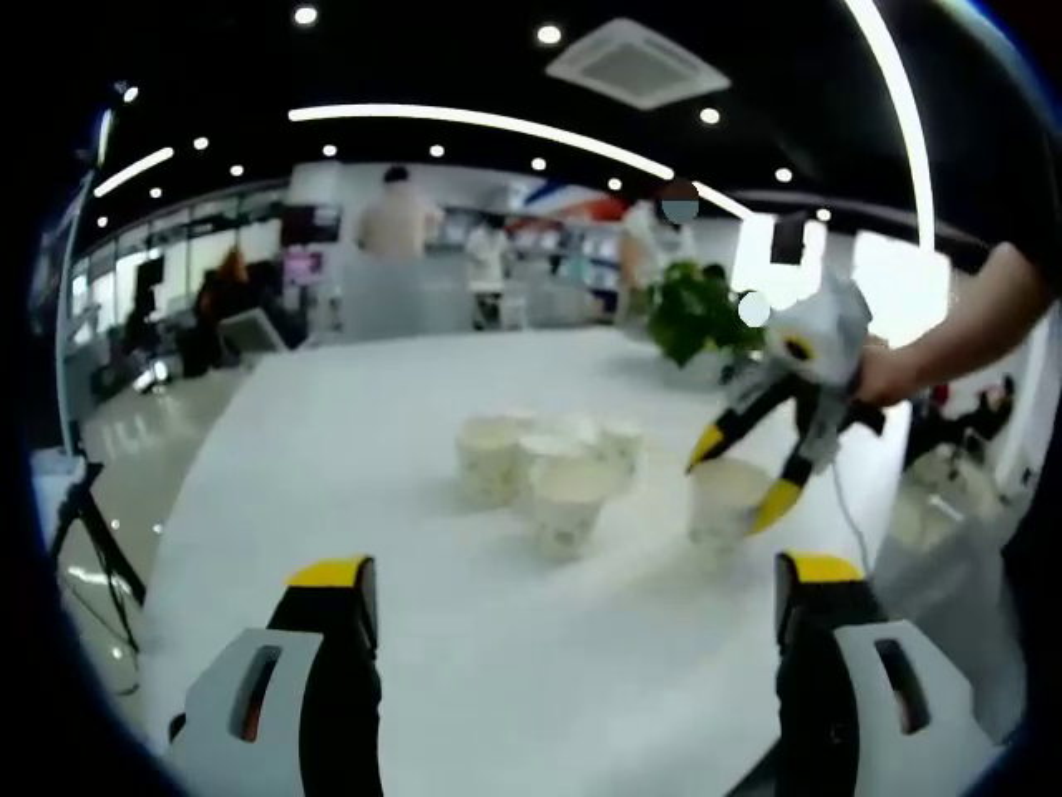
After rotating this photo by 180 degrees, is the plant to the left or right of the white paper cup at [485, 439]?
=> left
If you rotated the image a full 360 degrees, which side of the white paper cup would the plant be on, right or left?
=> right
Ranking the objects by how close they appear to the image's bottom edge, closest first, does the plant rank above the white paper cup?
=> no
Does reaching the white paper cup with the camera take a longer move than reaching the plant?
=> no
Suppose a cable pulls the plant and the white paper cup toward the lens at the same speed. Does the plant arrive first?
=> no
